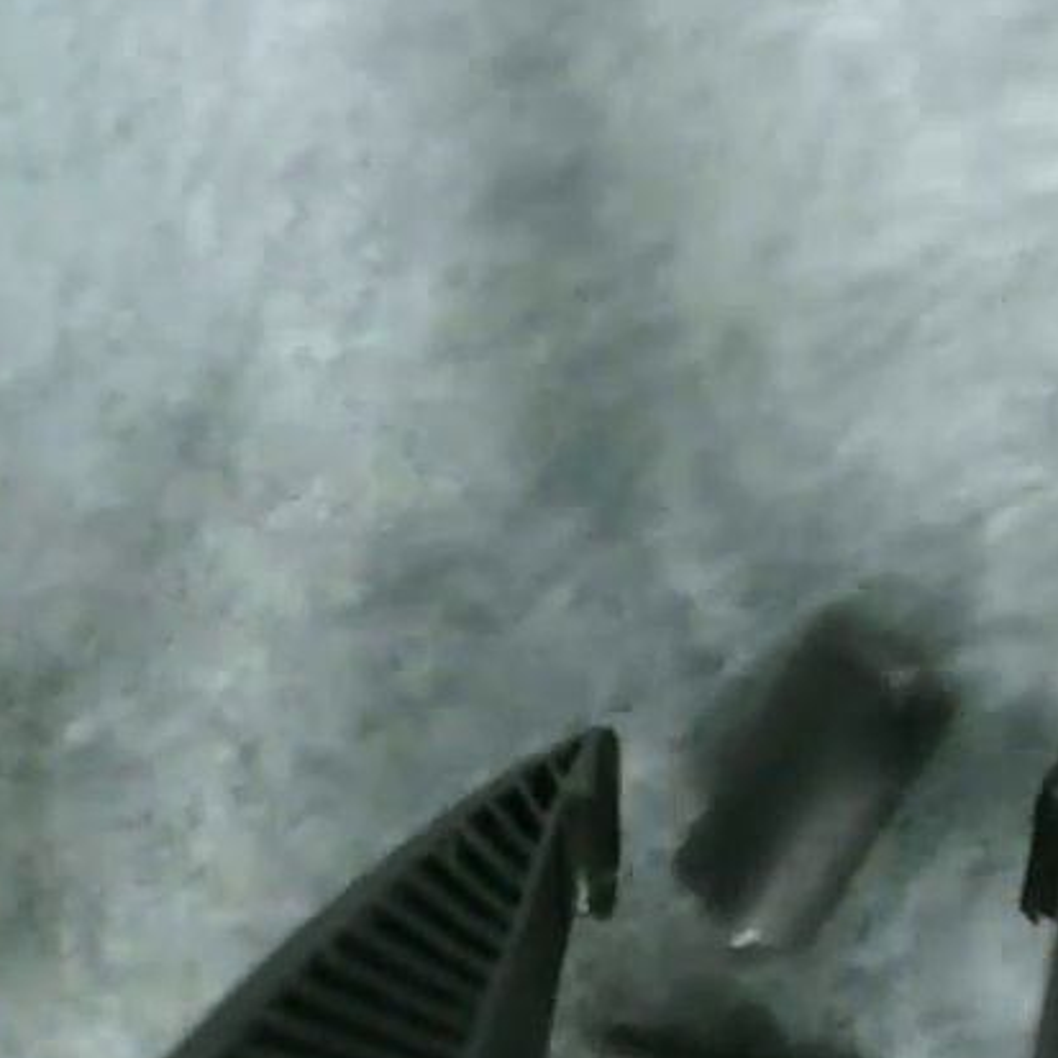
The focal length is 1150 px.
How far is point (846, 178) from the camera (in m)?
0.14
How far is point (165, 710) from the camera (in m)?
0.17
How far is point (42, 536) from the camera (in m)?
0.19
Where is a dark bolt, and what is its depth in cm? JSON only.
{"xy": [808, 749], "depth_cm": 12.1}
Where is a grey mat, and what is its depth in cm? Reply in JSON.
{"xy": [242, 318], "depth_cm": 17.6}
